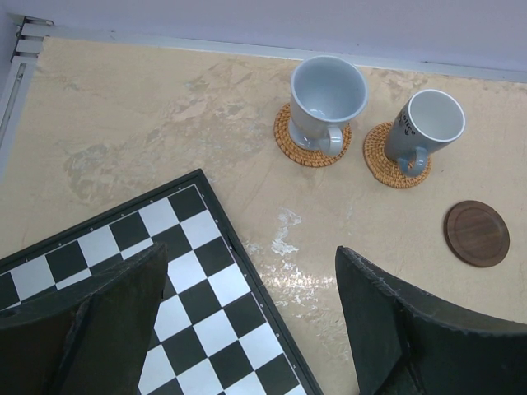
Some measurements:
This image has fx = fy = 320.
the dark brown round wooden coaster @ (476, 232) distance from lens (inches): 16.5
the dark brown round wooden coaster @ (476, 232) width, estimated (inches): 3.6
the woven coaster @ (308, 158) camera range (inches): 16.9
